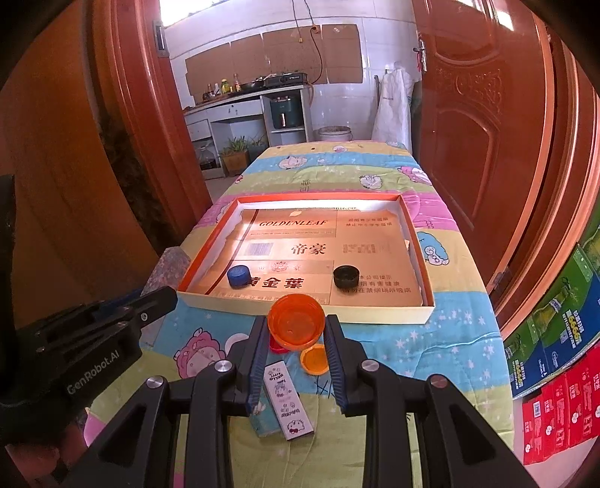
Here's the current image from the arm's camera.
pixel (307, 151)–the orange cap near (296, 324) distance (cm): 67
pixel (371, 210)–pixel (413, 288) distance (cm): 18
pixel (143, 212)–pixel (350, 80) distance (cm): 218
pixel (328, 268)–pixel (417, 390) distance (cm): 23
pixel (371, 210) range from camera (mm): 377
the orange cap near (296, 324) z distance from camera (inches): 5
